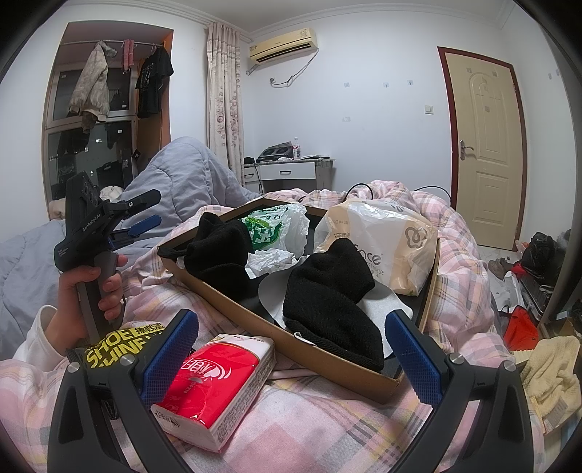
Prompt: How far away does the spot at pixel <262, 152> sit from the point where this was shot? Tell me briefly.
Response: The spot at pixel <262, 152> sits about 2.485 m away.

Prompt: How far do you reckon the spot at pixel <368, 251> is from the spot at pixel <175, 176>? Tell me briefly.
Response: My estimate is 0.567 m.

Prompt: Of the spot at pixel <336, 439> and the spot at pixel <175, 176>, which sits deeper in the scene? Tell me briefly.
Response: The spot at pixel <175, 176> is deeper.

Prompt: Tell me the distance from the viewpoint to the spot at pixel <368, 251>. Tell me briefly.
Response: Approximately 0.228 m.

